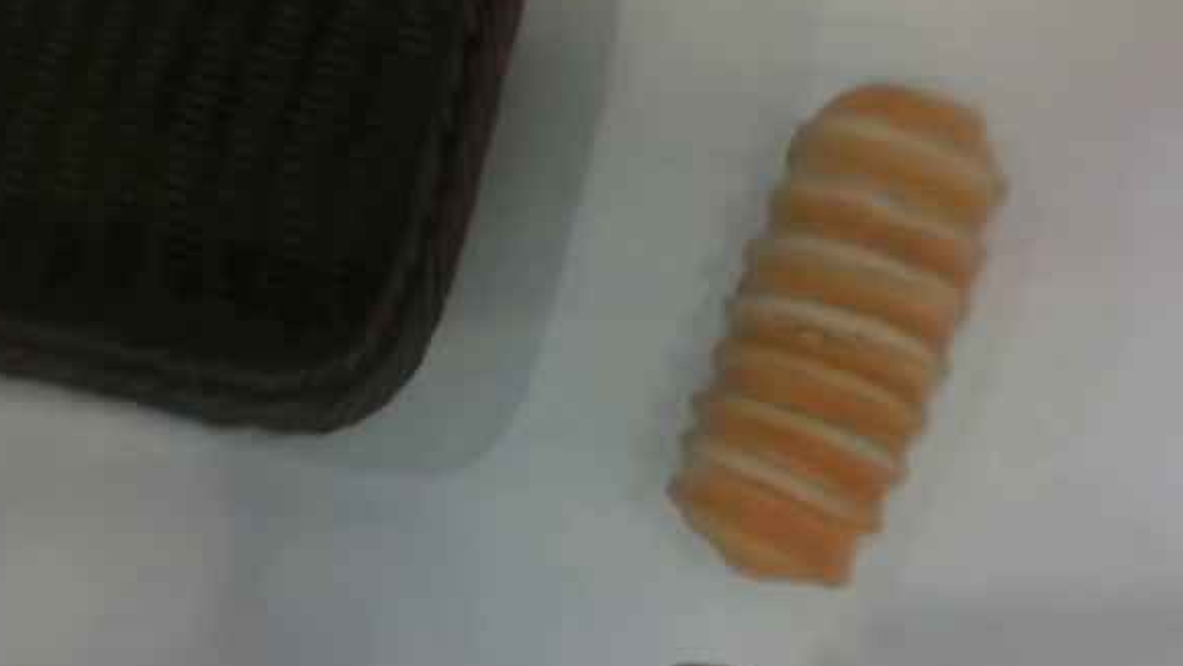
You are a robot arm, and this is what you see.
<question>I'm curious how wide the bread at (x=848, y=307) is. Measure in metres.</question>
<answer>0.059 metres.</answer>
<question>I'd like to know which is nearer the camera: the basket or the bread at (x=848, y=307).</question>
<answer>The bread.</answer>
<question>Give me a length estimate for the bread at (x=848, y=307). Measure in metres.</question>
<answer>0.149 metres.</answer>
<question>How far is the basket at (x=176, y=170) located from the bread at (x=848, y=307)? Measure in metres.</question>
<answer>0.238 metres.</answer>
